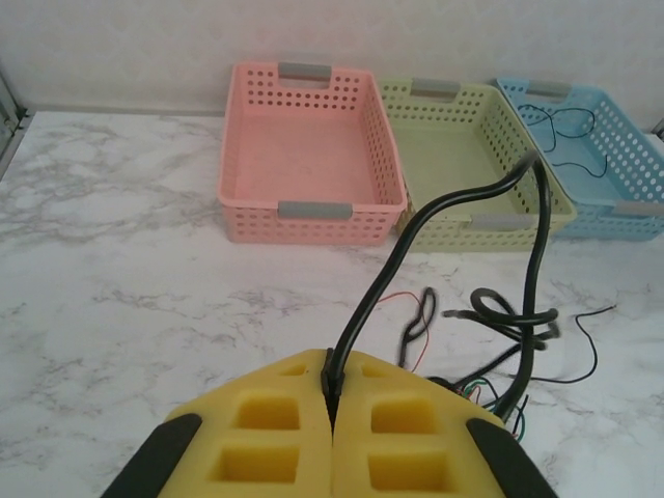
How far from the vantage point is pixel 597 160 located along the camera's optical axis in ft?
2.284

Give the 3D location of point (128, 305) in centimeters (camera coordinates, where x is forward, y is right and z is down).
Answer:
(42.3, -21.2, 6.0)

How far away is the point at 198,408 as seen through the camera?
0.221 feet

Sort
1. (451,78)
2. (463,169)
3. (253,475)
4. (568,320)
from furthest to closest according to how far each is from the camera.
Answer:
(451,78), (463,169), (568,320), (253,475)

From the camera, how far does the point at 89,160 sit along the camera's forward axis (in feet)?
1.785

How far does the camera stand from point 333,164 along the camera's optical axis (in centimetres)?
59.7

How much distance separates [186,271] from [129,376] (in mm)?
126

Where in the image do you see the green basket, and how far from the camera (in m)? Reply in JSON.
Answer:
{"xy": [472, 223], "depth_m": 0.459}

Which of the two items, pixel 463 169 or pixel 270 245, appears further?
pixel 463 169

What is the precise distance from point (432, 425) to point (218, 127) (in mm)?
626

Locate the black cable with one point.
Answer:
(536,249)

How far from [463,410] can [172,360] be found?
0.381 m

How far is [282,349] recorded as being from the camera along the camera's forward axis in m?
0.417

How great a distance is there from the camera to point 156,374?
38.5 cm

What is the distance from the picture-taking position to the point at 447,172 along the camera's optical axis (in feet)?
2.054

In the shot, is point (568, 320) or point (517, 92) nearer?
point (568, 320)

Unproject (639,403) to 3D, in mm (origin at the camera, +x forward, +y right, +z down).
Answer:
(434, 336, 168)

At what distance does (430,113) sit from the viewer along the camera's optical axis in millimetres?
668

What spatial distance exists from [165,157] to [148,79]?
147 millimetres

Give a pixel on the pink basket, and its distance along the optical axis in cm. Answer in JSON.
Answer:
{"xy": [311, 223], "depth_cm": 46.1}
